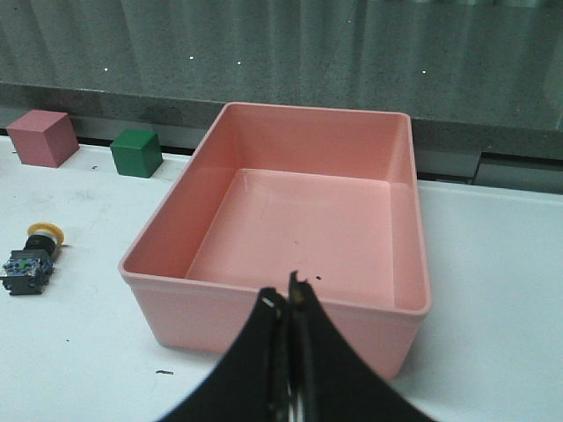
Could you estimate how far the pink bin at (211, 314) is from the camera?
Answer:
It's roughly 34.8 cm from the lens.
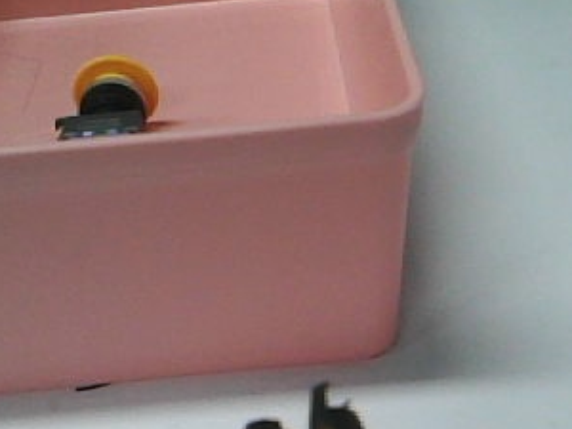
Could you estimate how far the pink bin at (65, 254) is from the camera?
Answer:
It's roughly 27.5 cm from the lens.
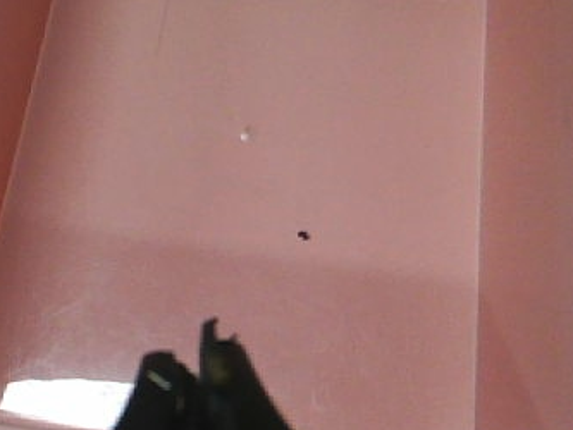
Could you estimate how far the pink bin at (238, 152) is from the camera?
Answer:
It's roughly 39.9 cm from the lens.
